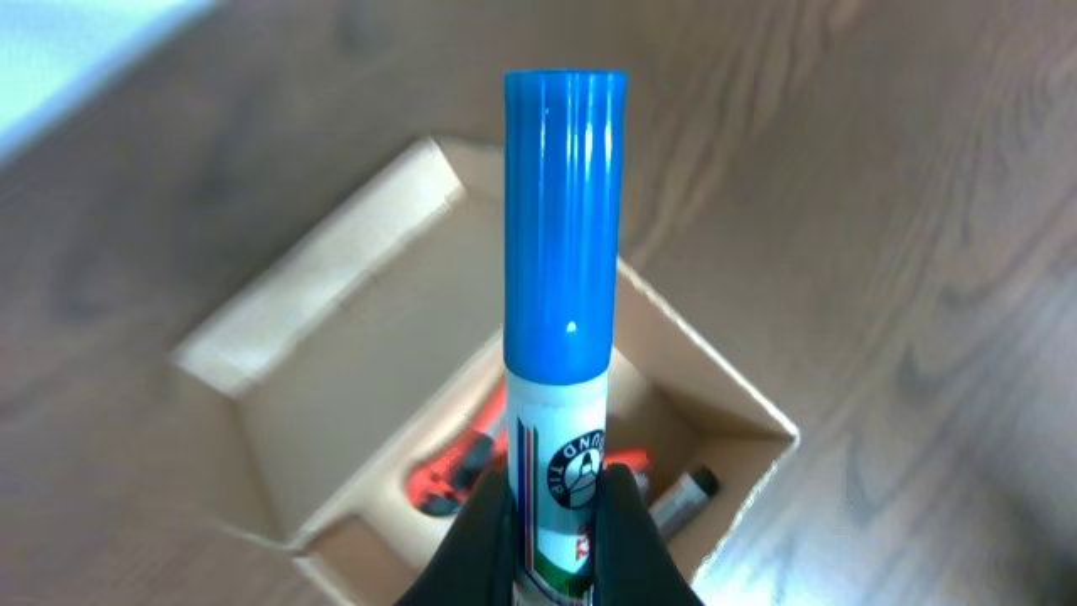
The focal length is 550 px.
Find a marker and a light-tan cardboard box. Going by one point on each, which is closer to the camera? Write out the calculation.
Marker: pixel (562, 103), depth ≈ 6.3 cm
Light-tan cardboard box: pixel (339, 371), depth ≈ 29.4 cm
Comparison: 6.3 < 29.4
Closer to the camera: marker
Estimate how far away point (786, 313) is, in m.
0.381
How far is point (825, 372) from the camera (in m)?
0.376
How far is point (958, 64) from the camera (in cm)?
45.1
